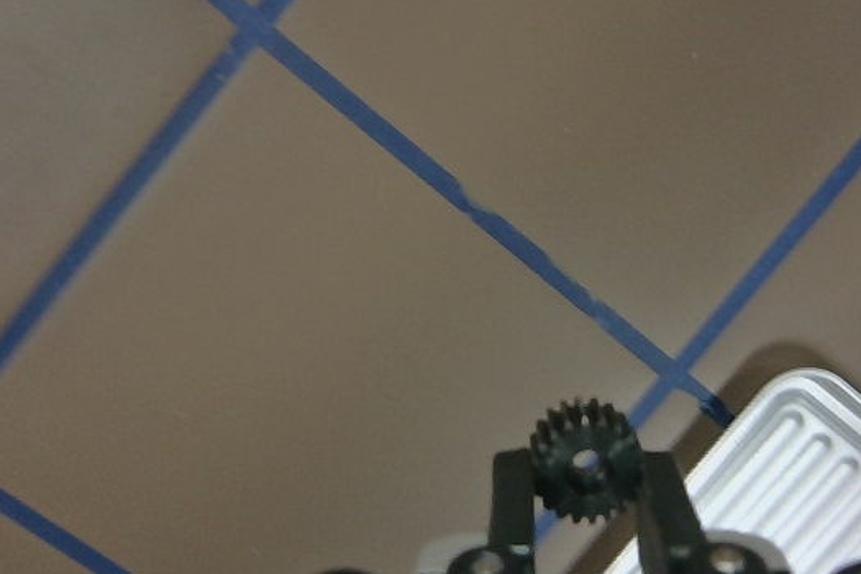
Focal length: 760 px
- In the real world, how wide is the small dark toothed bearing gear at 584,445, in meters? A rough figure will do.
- 0.02 meters.
